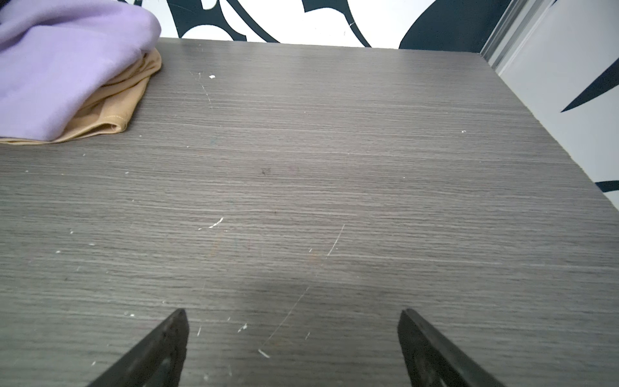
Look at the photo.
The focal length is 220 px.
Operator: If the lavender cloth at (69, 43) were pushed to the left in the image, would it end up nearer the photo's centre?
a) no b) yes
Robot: a
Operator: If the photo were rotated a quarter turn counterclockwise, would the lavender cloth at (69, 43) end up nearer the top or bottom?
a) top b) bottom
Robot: b
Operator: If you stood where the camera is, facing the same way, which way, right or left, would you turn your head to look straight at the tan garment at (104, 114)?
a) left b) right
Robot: a
